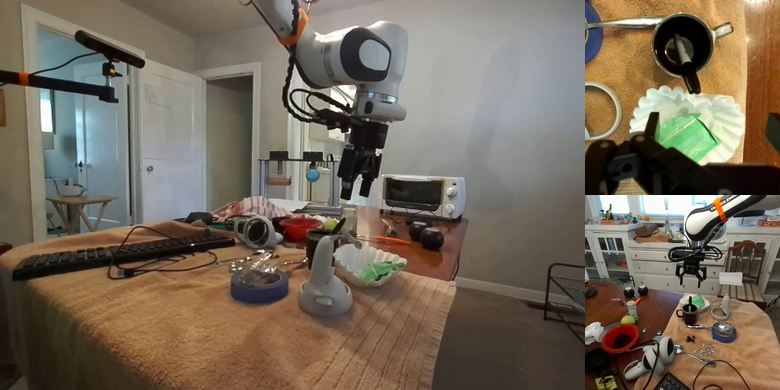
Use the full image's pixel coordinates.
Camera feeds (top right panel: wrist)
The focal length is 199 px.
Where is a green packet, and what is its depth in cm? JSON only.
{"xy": [689, 135], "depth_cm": 30.0}
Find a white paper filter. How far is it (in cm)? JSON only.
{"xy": [724, 121], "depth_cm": 31.1}
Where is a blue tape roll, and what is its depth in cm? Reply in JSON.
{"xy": [594, 41], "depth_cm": 28.9}
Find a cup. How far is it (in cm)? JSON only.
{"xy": [704, 37], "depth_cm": 24.4}
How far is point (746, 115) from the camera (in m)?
0.336
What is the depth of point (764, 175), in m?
0.089
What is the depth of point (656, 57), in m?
0.232
